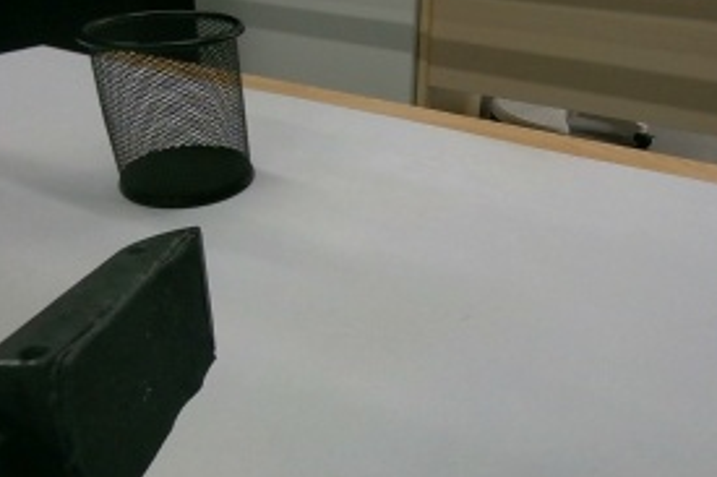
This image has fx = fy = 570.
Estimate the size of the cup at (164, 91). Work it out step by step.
Actual size ≈ 12.5 cm
Edges: (160, 10), (171, 205)
Apparent size = √((171 - 160)² + (205 - 10)²) = 195 px
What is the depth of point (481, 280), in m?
0.29
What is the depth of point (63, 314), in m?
0.06
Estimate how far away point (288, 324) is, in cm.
25.1
